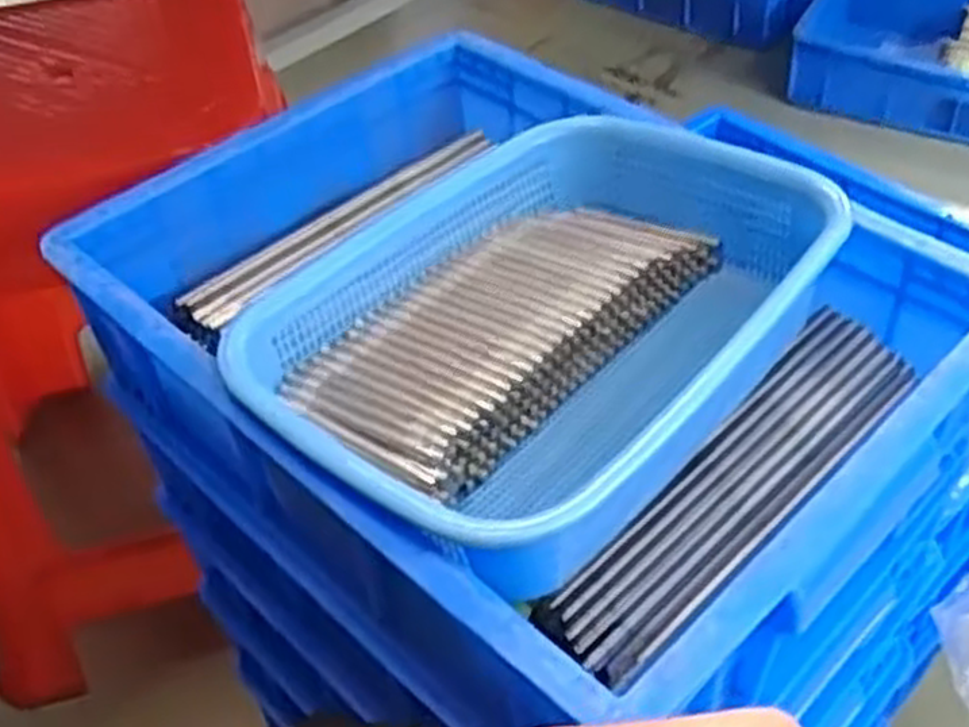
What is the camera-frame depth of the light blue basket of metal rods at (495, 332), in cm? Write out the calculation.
Edges: (382, 508), (745, 149)
Physical span across the line of sight ≈ 25.4 cm
Span in pixels = sqrt((745 - 382)^2 + (508 - 149)^2) = 511 px
Focal length ≈ 1070 px
Distance from the camera = focal length * physical span / span in pixels = 1070 * 25.4 / 511 = 53.2 cm
